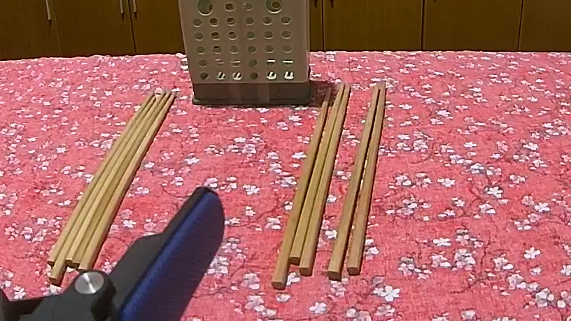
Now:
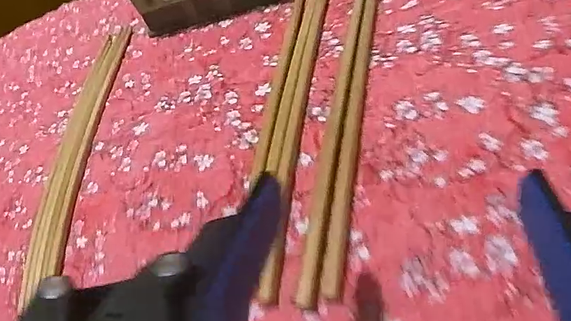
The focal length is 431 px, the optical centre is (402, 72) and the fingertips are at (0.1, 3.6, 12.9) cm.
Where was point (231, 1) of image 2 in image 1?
[270, 95]
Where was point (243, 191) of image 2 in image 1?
[285, 210]
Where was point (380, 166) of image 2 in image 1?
[386, 207]
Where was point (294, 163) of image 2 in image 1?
[324, 200]
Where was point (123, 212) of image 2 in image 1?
[176, 210]
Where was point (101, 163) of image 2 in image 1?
[152, 176]
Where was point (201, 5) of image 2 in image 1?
[246, 91]
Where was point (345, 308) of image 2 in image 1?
[361, 278]
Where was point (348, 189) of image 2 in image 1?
[364, 218]
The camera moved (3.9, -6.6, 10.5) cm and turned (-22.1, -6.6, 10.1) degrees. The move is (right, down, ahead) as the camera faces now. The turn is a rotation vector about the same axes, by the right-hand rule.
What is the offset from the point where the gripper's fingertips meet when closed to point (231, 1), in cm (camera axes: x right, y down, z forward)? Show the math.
In image 1: (270, 95)
Lens distortion: too large to triangulate
Depth ~ 31.3 cm
Right of the camera ~ -13.3 cm
Down from the camera ~ -5.5 cm
Offset = (right, down, depth) - fingertips = (-13.3, -5.5, 31.3) - (0.1, 3.6, 12.9) = (-13.4, -9.1, 18.4) cm
If I closed now, would that point be between the fingertips? no
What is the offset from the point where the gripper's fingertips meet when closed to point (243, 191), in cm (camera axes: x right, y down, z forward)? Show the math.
In image 1: (285, 210)
Lens distortion: large, but it mostly cancels out here
With the camera's turn undone = (285, 210) rotated by (22.1, 6.6, -10.1) degrees = (352, 52)
Shift in y = 52 - 191 = -139 px
Pixels from centre = 52 - 72 = -20 px
Depth = (focal length * move down - pixels from centre * move ahead) / shift = (431 * (-6.6) - (-20) * 10.5) / (-139) = (-2844.6 - (-210)) / (-139) = -2634.6 / (-139) = 19.0 cm
Right of the camera ~ -7.5 cm
Down from the camera ~ 5.7 cm
Offset = (right, down, depth) - fingertips = (-7.5, 5.7, 19.0) - (0.1, 3.6, 12.9) = (-7.6, 2.1, 6.1) cm
If I closed now, would that point be between the fingertips? no
